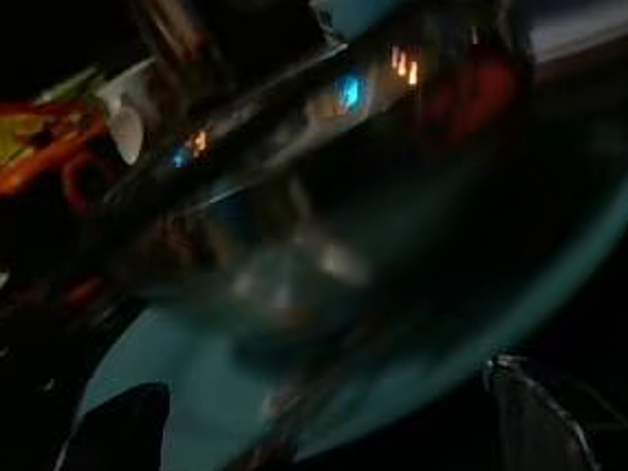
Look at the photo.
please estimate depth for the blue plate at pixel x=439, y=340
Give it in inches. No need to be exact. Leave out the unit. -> 10
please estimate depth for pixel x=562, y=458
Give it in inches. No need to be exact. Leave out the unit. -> 4
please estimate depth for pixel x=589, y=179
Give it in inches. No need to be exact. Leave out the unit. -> 11
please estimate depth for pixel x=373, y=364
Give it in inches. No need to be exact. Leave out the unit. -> 10
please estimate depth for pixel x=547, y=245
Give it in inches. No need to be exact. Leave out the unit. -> 11
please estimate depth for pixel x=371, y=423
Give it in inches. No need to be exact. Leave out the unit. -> 9
